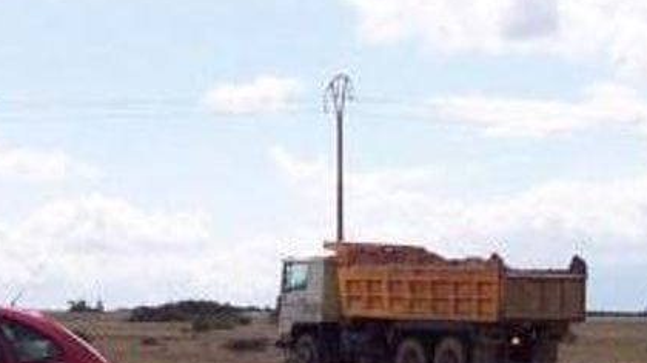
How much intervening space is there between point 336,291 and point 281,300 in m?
2.28

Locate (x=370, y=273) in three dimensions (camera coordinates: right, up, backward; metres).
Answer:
(0.95, -1.86, -46.03)

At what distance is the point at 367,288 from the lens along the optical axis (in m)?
46.4

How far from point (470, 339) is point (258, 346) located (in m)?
20.4

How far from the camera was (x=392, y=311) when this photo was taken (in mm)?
45708

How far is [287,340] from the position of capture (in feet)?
160

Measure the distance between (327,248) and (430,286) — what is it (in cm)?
399

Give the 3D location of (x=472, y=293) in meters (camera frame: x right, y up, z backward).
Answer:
(2.89, -2.17, -44.12)

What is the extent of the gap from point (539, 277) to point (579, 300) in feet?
3.63

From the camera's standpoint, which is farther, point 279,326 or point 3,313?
point 279,326

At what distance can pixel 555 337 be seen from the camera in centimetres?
4459

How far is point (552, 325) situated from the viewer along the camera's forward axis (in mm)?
44369

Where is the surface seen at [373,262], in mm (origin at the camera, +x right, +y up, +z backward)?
(1028, -1660, -46625)

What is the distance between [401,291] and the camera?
150ft

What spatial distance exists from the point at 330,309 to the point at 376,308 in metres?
1.38

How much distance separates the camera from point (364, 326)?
46.5 metres

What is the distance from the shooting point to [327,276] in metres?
47.2

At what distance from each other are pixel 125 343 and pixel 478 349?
23.7 m

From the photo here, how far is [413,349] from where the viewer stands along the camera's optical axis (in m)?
45.1
